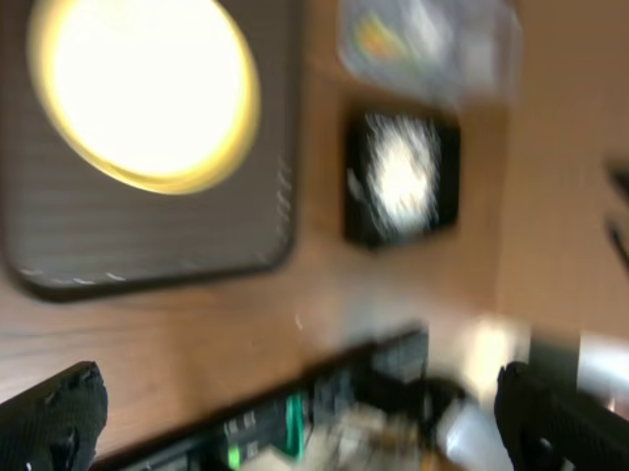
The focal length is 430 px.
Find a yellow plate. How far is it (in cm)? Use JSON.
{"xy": [143, 64], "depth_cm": 36.6}
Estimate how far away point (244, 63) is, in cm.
44.1
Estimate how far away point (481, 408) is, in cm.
48.3
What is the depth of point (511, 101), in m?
0.931
